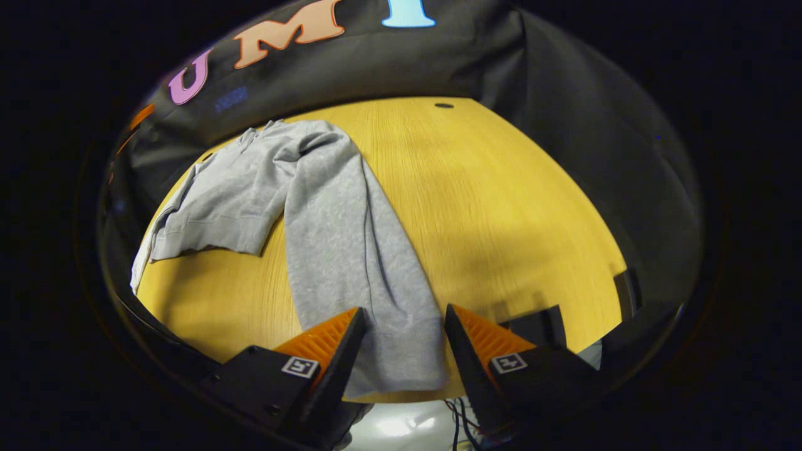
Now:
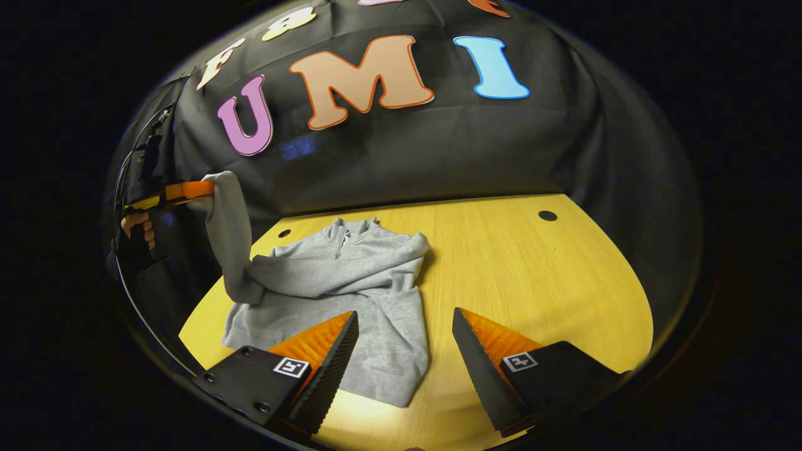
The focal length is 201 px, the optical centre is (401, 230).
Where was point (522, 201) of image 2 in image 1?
[422, 101]
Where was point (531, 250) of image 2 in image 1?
[410, 124]
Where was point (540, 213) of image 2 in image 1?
[438, 106]
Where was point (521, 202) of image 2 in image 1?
[421, 102]
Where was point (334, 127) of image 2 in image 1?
[255, 63]
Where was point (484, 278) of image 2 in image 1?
[354, 140]
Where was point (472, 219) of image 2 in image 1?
[363, 113]
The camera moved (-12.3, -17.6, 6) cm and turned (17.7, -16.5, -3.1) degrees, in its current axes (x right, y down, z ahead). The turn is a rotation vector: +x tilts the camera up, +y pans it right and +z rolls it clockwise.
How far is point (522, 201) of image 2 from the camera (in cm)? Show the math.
Match in image 1: (422, 101)
Lens distortion: too large to triangulate
Depth ≈ 52.6 cm
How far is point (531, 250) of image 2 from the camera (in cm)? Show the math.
Match in image 1: (410, 124)
Lens distortion: too large to triangulate
Depth ≈ 35.4 cm
